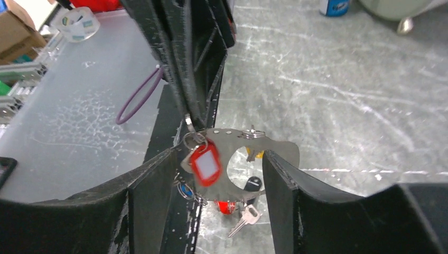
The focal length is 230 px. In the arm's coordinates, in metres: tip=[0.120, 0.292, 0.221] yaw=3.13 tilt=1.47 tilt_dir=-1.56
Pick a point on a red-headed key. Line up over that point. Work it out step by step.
Red-headed key: pixel (204, 159)
Spot straight below the gripper: (251, 223)
Error right in the picture ≈ -0.013 m
Error up in the picture ≈ 0.004 m
Picture right, in the arm's axes = (cos(yaw), sin(yaw)) = (cos(3.13), sin(3.13)) = (-1.000, 0.012)
Picture up, in the arm's axes = (-sin(yaw), cos(yaw)) = (-0.012, -1.000)
Move = error right × picture right + error up × picture up = -0.013 × (-1.000, 0.012) + 0.004 × (-0.012, -1.000) = (0.013, -0.004) m
Goal = tip + move = (0.120, 0.292) + (0.013, -0.004) = (0.133, 0.288) m
Distance to move = √(0.013² + (-0.004)²) = 0.014 m
Already lined up (within 0.02 m)? 0.014 < 0.02, so yes
